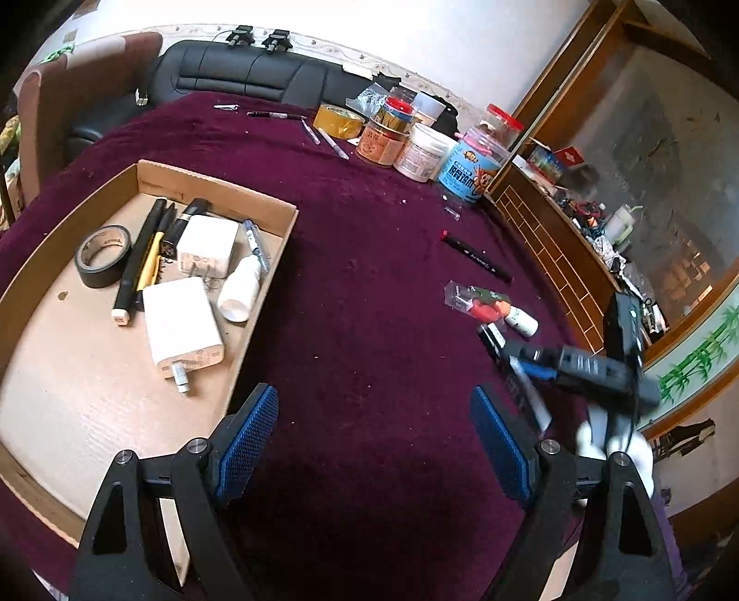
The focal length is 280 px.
**Let me know how far beyond pixel (390,286) pixel (471,182) sits along the viewing direction.
1. 190 mm
2. 26 mm
3. 50 mm
4. 97 mm**
1.

**Camera-to-cardboard tray seen at (153,171) range?
1. 547 mm
2. 902 mm
3. 201 mm
4. 332 mm**
3.

**Could you tell me how far apart pixel (390,286) and the cardboard tray seen at (153,171) really are?
1. 467 mm
2. 178 mm
3. 755 mm
4. 289 mm**
4.

**is pixel (469,494) further away than 100 mm from cam
1. No
2. Yes**
2.

**From this vantage point, how far off is pixel (301,115)?
1. 523 mm
2. 370 mm**
1.

**Find the distance between pixel (447,78) and the camera.
1. 321 mm
2. 1238 mm
3. 504 mm
4. 790 mm**
2.

**Depth estimate for pixel (409,511), please.
1. 45 mm
2. 163 mm
3. 85 mm**
2.

**How far away does pixel (360,527) sit from the point where this was shot?
1. 338 mm
2. 221 mm
3. 144 mm
4. 518 mm**
3.

